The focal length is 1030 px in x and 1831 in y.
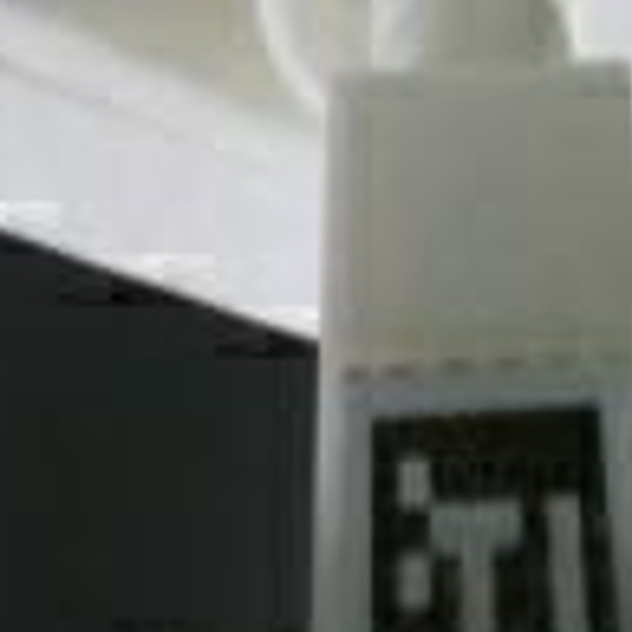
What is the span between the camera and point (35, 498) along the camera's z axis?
254mm

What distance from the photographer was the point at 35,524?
10.22 inches

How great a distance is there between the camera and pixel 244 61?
0.162m

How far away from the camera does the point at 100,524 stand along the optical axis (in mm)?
258

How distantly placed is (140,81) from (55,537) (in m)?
0.120

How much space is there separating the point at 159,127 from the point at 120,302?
0.213 feet

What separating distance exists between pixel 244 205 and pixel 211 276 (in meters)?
0.012

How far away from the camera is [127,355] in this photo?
0.230 metres

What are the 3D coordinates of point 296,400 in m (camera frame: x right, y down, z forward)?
(-0.004, 0.011, 0.233)

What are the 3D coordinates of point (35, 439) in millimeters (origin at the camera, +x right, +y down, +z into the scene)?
(-63, 15, 245)

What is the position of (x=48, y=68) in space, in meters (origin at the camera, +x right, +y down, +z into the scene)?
(-0.040, -0.021, 0.159)

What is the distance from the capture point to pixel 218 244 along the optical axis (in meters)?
0.172

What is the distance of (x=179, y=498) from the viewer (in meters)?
0.251

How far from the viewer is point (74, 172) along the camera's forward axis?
6.62 inches

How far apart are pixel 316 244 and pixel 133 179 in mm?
29

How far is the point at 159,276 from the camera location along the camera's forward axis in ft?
0.580
